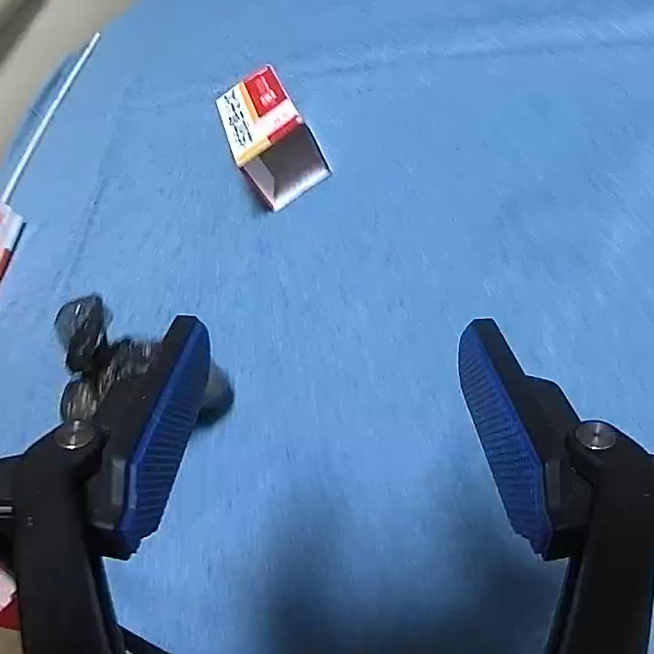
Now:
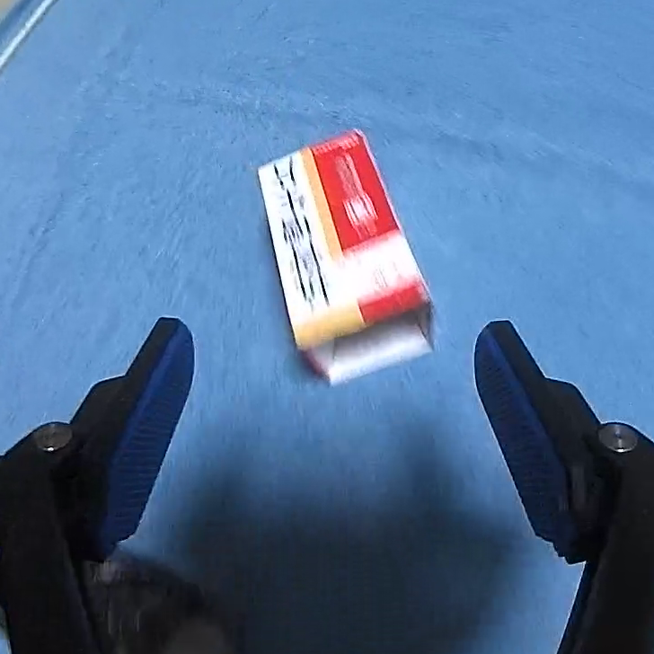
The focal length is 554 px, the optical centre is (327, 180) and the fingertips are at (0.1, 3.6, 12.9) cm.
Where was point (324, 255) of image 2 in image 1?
[249, 122]
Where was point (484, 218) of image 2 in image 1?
[359, 102]
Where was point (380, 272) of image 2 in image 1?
[277, 119]
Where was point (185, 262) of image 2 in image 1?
[188, 184]
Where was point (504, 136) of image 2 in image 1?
[371, 56]
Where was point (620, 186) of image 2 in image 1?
[442, 58]
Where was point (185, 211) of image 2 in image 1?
[186, 158]
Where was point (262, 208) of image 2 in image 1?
[222, 124]
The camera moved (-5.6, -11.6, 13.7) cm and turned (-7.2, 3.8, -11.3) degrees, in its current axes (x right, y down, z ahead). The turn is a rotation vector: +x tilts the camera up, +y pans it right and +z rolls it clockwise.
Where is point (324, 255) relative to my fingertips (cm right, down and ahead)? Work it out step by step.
Same point in image 1: (249, 122)
Lens distortion: small
Without the rotation = (249, 122) rotated by (7.2, -3.8, 11.3) degrees = (229, 31)
Shift in y = 31 - 255 = -224 px
Pixels from centre = 31 - 180 = -149 px
Depth = (focal length · move down - pixels from centre · move ahead) / shift = (554 · (-11.6) - (-149) · 13.7) / (-224) = (-6426.4 - (-2041.3)) / (-224) = -4385.1 / (-224) = 19.6 cm
Right of the camera = (x - centre x) · depth / focal length = (324 - 327) · 19.6 / 554 = -0.1 cm
Down from the camera = (y - centre y) · depth / focal length = (255 - 180) · 19.6 / 554 = 2.7 cm
From the fingertips = (right, down, depth) - fingertips = (-0.1, 2.7, 19.6) - (0.1, 3.6, 12.9) = (-0.2, -0.9, 6.7) cm
Is that point where the fingertips would close? no
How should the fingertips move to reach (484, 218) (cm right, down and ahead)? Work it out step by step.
Same point in image 1: (359, 102)
Lens distortion: small
Without the rotation = (359, 102) rotated by (7.2, -3.8, 11.3) degrees = (345, 34)
Shift in y = 34 - 218 = -184 px
Pixels from centre = 34 - 180 = -146 px
Depth = (focal length · move down - pixels from centre · move ahead) / shift = (554 · (-11.6) - (-146) · 13.7) / (-184) = (-6426.4 - (-2000.2)) / (-184) = -4426.2 / (-184) = 24.1 cm
Right of the camera ≈ 7.0 cm
Down from the camera ≈ 1.7 cm
From the fingertips = (right, down, depth) - fingertips = (7.0, 1.7, 24.1) - (0.1, 3.6, 12.9) = (6.9, -1.9, 11.2) cm
Is that point where the fingertips would close? no
